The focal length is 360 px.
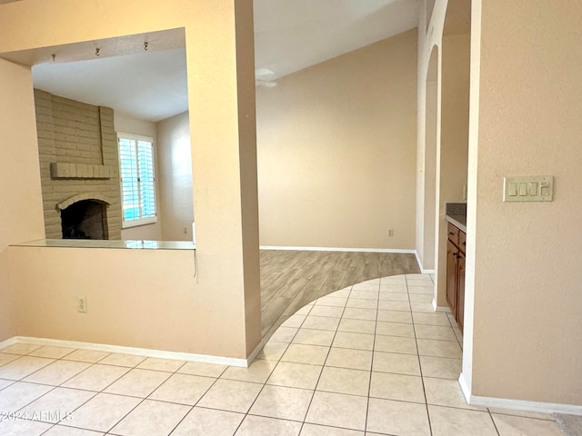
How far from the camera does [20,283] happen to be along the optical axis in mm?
2766

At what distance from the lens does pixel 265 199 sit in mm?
6477

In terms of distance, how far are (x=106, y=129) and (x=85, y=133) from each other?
0.39 meters

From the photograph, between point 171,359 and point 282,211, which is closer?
point 171,359

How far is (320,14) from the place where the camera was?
14.0 ft

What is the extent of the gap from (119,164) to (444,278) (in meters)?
5.35

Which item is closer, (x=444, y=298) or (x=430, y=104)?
(x=444, y=298)

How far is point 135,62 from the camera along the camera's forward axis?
4262 millimetres

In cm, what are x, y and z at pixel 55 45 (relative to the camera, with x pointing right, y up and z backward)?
(-162, 118, -248)

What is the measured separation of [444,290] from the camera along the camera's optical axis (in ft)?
10.6

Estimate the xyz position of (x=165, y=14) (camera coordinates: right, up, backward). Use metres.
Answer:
(-0.79, 1.28, -2.26)

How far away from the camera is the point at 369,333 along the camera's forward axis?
9.30ft

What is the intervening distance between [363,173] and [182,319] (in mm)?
4252

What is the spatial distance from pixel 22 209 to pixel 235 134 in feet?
6.20

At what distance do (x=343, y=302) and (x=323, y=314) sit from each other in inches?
14.7

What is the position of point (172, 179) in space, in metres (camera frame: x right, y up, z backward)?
(-2.35, 0.77, -7.15)

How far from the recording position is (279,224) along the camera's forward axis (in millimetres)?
6457

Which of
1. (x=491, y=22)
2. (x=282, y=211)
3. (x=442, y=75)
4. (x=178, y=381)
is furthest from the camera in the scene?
(x=282, y=211)

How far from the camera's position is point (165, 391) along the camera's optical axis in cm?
210

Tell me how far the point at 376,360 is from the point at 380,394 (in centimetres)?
40

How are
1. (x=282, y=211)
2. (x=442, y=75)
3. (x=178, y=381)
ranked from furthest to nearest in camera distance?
(x=282, y=211), (x=442, y=75), (x=178, y=381)

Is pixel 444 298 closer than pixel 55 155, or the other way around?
pixel 444 298

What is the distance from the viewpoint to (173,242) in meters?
2.61
